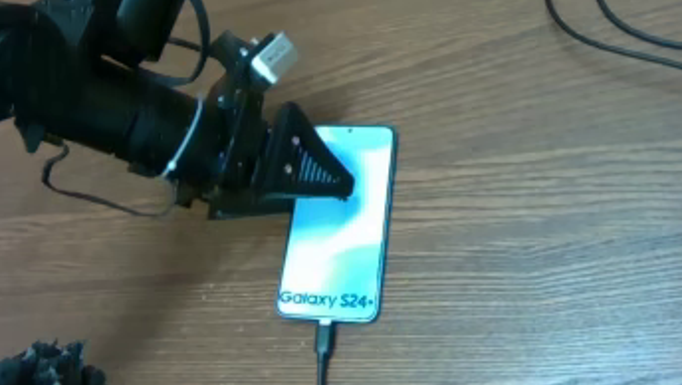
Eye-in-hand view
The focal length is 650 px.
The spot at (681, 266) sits 40cm from the camera.
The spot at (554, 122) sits 48cm from the camera.
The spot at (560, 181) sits 46cm from the camera.
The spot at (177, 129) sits 42cm from the camera.
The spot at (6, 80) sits 33cm from the camera.
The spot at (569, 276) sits 43cm from the camera.
